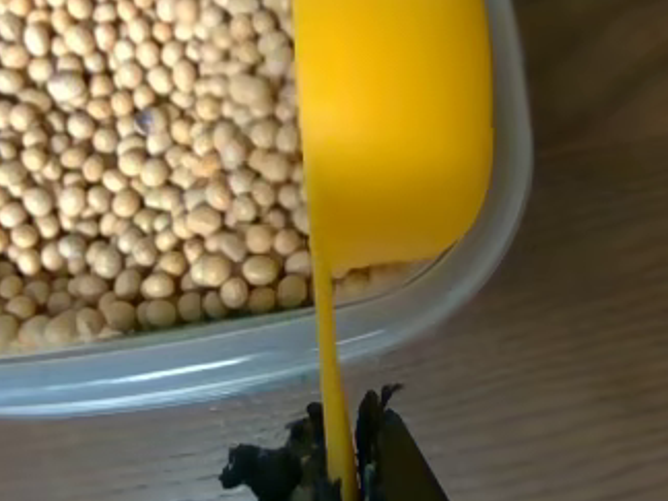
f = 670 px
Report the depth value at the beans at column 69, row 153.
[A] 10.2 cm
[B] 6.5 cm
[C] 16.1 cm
C
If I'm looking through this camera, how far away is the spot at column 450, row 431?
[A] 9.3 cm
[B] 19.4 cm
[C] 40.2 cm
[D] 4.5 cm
B
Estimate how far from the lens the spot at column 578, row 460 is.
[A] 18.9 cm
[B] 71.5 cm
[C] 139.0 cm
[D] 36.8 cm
A
